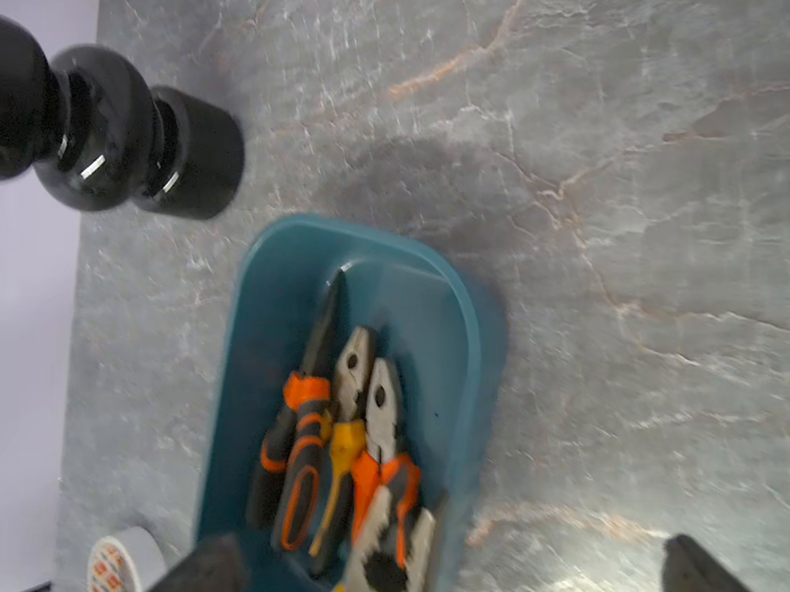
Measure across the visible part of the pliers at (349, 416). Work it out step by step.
Physical size ≈ 15.2 cm
Opposite edges: (327, 571), (362, 327)
Size in pixels = √((362 − 327)² + (571 − 327)²) = 246 px
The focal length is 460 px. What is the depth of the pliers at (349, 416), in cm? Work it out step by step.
Depth = focal length × physical size / size in pixels = 460 × 15.2 / 246 = 28.4 cm
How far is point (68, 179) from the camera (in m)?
0.298
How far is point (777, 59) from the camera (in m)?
0.206
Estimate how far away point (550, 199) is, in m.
0.253
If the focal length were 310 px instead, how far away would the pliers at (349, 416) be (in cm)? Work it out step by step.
Depth = focal length × physical size / size in pixels = 310 × 15.2 / 246 = 19.2 cm
